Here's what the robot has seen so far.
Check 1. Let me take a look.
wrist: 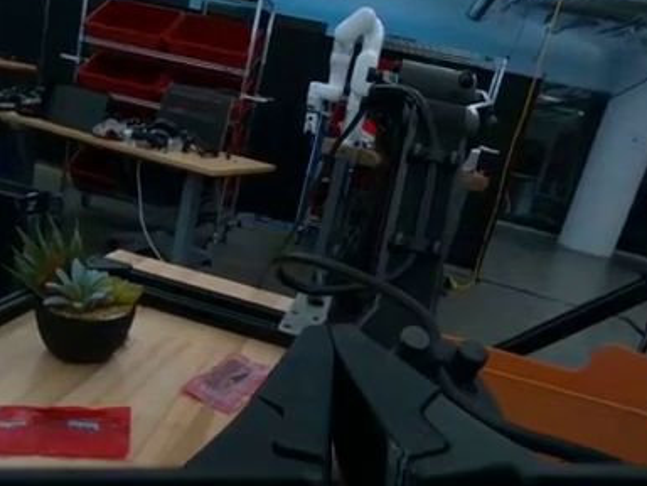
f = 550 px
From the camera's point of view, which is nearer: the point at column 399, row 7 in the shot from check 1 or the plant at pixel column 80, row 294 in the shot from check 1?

It looks like the plant at pixel column 80, row 294 in the shot from check 1 is nearer.

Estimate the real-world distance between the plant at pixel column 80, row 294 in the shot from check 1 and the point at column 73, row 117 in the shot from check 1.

Around 2.47 metres.

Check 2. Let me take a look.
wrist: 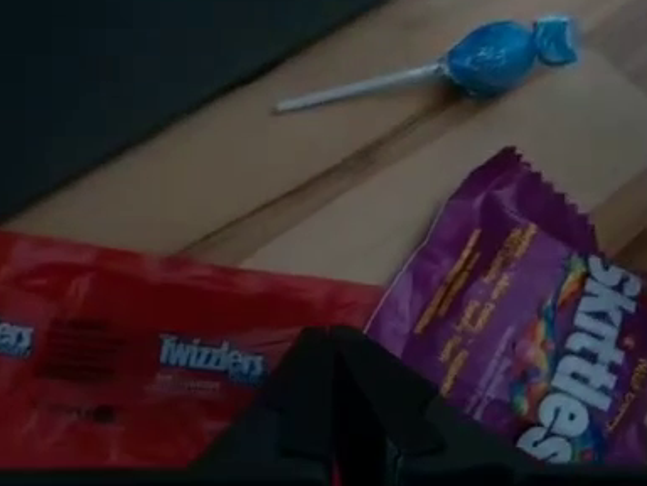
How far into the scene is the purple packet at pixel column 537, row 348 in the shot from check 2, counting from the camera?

0.14 metres or so.

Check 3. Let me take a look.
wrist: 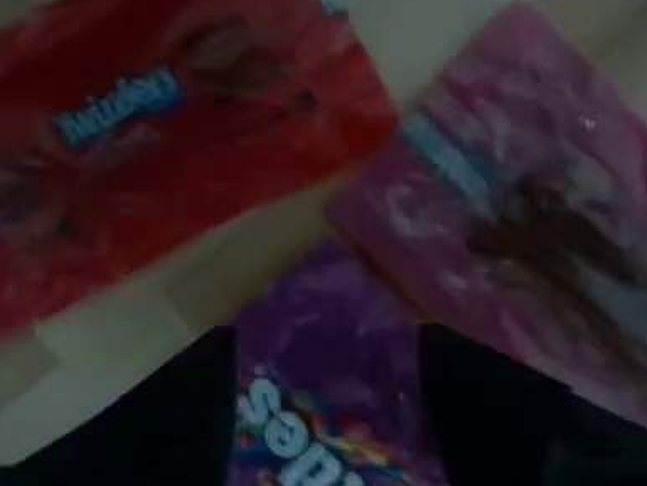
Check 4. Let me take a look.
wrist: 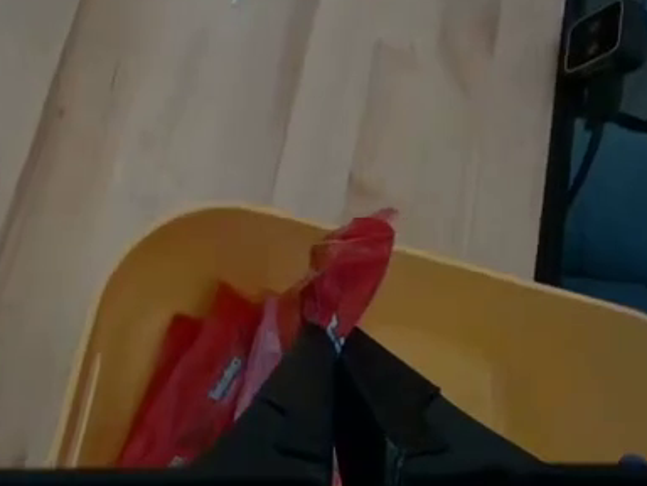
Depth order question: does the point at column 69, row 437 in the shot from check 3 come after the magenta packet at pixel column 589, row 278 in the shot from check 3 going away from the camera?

no

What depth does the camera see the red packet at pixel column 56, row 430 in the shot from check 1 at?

About 0.43 metres.

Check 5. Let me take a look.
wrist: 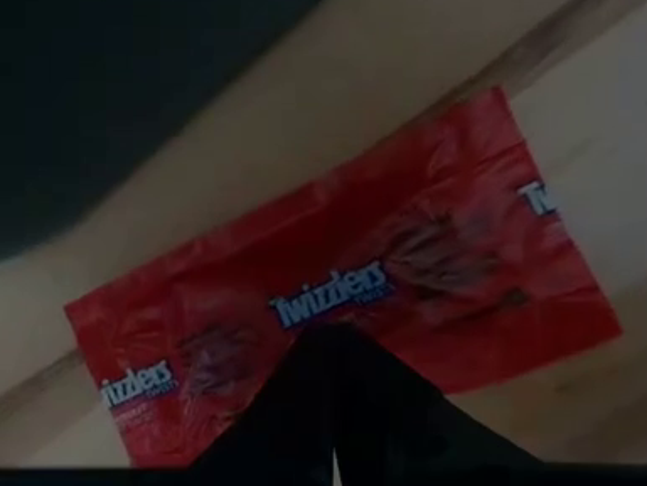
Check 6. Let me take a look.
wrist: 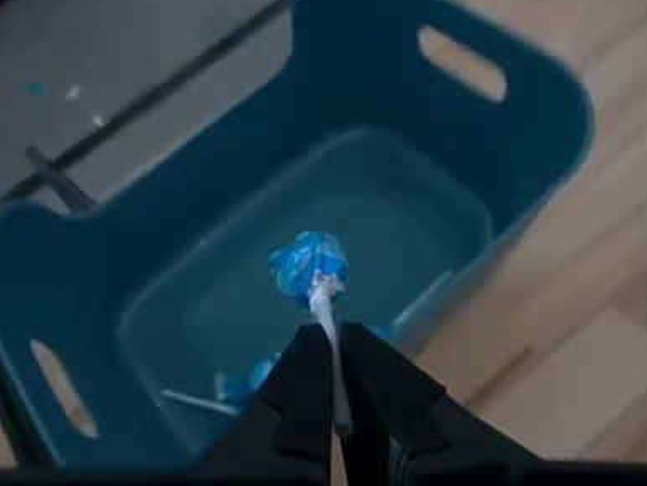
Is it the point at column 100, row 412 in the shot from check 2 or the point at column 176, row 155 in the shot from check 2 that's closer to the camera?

The point at column 100, row 412 in the shot from check 2, it seems.

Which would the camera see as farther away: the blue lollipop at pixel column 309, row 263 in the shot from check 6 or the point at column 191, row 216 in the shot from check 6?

It would be the point at column 191, row 216 in the shot from check 6.

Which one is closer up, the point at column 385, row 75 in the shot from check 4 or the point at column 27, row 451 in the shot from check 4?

The point at column 27, row 451 in the shot from check 4 is closest.

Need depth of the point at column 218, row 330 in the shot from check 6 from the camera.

Approximately 0.34 metres.

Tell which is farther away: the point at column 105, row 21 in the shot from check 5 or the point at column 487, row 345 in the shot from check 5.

The more distant is the point at column 487, row 345 in the shot from check 5.

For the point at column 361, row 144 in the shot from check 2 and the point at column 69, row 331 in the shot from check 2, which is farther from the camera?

The point at column 361, row 144 in the shot from check 2 is the more distant one.

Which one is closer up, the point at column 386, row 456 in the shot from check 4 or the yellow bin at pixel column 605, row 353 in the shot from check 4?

It looks like the point at column 386, row 456 in the shot from check 4 is nearer.

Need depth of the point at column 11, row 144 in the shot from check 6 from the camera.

It's 1.67 metres away.

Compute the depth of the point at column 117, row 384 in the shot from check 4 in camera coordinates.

That's 0.27 metres.

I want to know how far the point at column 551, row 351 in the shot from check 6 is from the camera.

Estimated at 0.31 metres.

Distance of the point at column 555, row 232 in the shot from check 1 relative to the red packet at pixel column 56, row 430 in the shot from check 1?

Around 4.82 metres, point to point.

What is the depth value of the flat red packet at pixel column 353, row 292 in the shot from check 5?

Roughly 0.12 metres.

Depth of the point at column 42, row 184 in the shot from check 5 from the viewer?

Depth: 0.11 metres.

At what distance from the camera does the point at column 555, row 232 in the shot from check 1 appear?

Its depth is about 4.74 metres.

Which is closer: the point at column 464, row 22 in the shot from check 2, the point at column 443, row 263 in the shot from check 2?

That would be the point at column 443, row 263 in the shot from check 2.

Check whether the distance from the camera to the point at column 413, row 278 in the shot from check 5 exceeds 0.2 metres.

no

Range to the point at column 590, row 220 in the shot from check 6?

0.35 metres.

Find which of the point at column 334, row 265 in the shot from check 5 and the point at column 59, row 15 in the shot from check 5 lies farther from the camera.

The point at column 334, row 265 in the shot from check 5.

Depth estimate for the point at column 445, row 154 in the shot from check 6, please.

I'd say 0.36 metres.

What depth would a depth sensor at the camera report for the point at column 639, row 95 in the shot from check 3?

0.12 metres.

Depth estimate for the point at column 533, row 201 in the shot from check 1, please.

About 4.71 metres.

